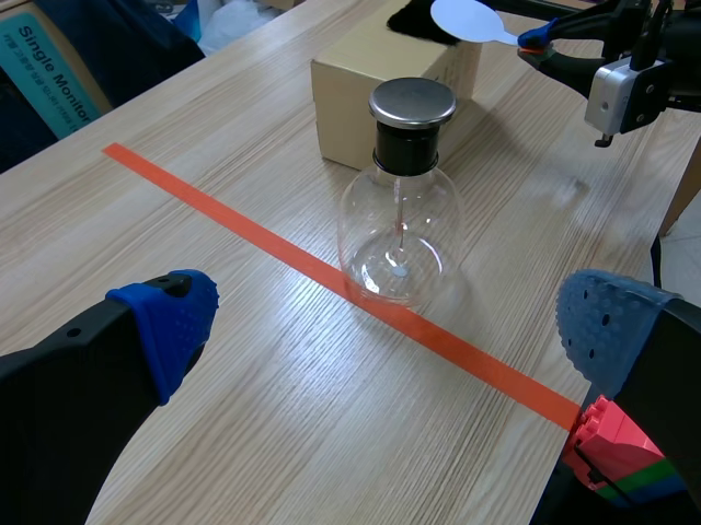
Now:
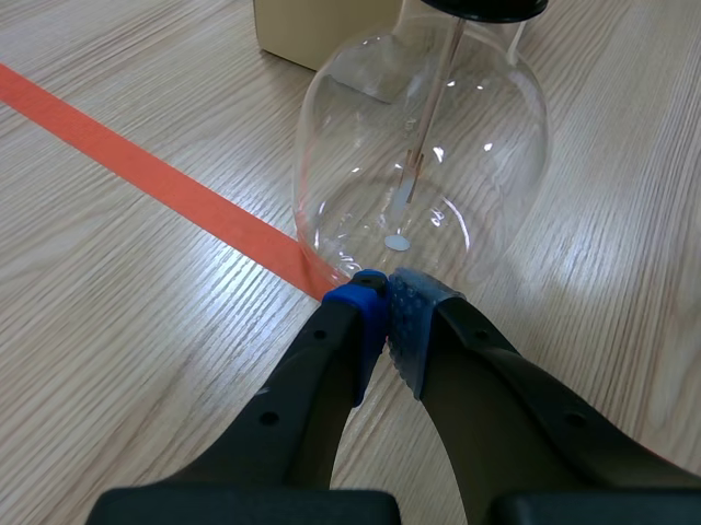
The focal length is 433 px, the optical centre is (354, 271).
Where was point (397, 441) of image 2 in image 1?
[392, 374]
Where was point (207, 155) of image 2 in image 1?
[292, 225]
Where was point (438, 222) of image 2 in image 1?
[422, 256]
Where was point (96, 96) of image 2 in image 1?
[230, 193]
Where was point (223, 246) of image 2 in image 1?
[302, 276]
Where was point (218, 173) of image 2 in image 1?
[298, 235]
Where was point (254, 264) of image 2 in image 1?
[318, 285]
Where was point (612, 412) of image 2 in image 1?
[519, 363]
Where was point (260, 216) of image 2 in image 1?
[322, 258]
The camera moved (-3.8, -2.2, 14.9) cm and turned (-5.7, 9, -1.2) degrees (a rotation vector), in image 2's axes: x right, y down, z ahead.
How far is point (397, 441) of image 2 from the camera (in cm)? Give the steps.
Match in image 1: (392, 374)
Lens distortion: small
With the camera's turn undone = (392, 374) rotated by (5.7, -9, 1.2) degrees = (322, 329)
Disparity in y = 329 - 441 = -112 px
Pixels from centre = 329 - 271 = 58 px
Depth = (focal length * move down - pixels from centre * move ahead) / disparity = (433 * (-2.2) - 58 * 14.9) / (-112) = (-952.6 - 864.2) / (-112) = -1816.8 / (-112) = 16.2 cm
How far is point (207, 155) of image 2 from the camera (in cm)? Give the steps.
Match in image 1: (292, 225)
Lens distortion: small
With the camera's turn undone = (292, 225) rotated by (5.7, -9, 1.2) degrees = (220, 176)
Disparity in y = 176 - 155 = 21 px
Pixels from centre = 176 - 271 = -95 px
Depth = (focal length * move down - pixels from centre * move ahead) / disparity = (433 * (-2.2) - (-95) * 14.9) / 21 = (-952.6 - (-1415.5)) / 21 = 462.9 / 21 = 22.0 cm
